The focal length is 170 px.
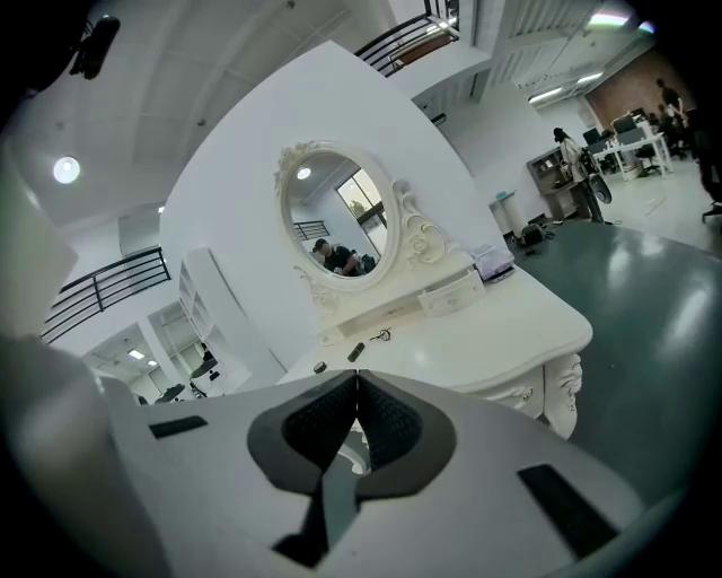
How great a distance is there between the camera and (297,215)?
754 mm

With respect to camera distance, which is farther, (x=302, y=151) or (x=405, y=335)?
(x=302, y=151)

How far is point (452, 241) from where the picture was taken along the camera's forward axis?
533 millimetres

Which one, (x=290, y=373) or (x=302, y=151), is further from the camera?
(x=290, y=373)

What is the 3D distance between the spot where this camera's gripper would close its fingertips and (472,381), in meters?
0.236

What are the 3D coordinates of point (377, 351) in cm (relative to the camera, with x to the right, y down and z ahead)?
(5.5, 19.0, 47.8)

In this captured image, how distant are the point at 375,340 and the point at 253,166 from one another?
42.63 inches

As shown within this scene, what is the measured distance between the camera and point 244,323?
1.269 meters

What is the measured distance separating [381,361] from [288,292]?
74.9cm

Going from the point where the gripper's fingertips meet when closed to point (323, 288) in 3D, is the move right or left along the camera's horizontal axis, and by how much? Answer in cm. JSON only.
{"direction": "left", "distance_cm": 16.3}

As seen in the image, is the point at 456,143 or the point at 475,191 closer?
the point at 475,191

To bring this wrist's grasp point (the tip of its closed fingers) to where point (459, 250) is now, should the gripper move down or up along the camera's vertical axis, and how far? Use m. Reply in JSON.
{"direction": "up", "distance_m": 0.178}

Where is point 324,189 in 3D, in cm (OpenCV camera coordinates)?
(-14.5, -41.8, 66.1)

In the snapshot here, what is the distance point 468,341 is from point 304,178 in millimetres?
839

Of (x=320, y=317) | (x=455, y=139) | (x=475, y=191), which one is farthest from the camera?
(x=455, y=139)

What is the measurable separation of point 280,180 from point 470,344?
35.64 inches

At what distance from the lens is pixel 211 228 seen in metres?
1.115

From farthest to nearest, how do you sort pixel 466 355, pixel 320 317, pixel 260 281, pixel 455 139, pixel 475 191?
pixel 455 139 > pixel 260 281 > pixel 320 317 > pixel 475 191 > pixel 466 355

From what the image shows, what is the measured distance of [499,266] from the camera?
37.9 centimetres

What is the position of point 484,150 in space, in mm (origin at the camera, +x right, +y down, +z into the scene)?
(2029, -2193, 1917)

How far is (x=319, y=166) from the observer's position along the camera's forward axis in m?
0.619

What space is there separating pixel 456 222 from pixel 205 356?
160.52 inches

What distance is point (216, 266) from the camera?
1237 millimetres

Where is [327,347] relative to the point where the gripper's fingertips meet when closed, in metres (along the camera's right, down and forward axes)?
(-0.136, 0.229, 0.656)

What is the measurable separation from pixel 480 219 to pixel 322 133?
2.254 ft

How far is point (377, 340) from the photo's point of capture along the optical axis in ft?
1.787

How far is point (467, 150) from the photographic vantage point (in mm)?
2040
